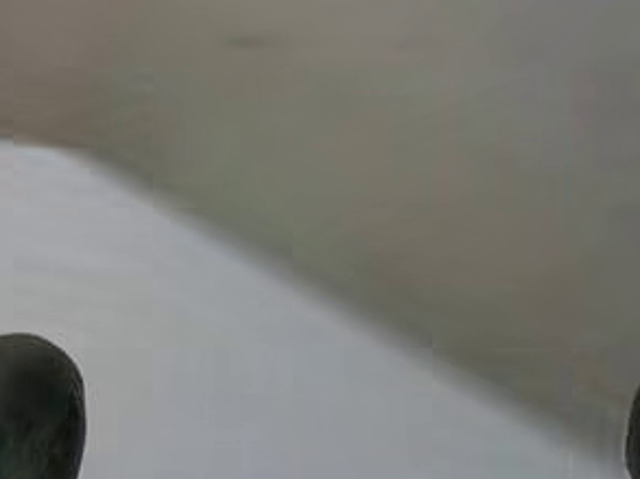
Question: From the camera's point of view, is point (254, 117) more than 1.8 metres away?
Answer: no

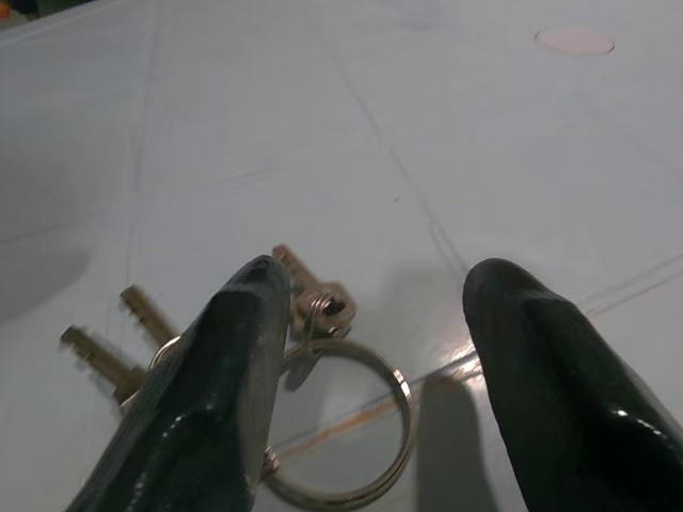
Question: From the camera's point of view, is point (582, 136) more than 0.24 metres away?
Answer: no

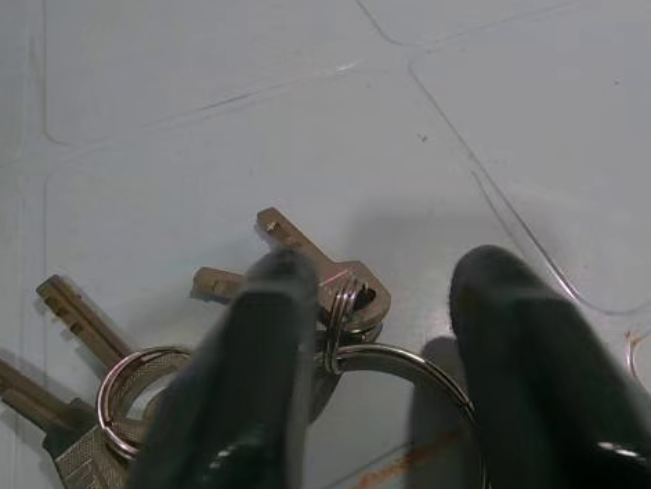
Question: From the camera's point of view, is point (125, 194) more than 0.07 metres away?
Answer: yes

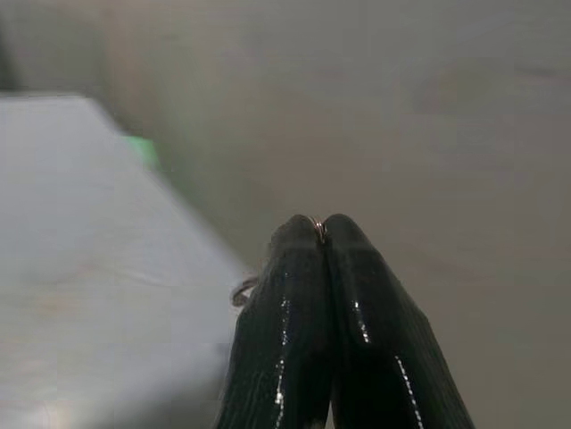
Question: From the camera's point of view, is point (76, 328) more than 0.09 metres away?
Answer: yes

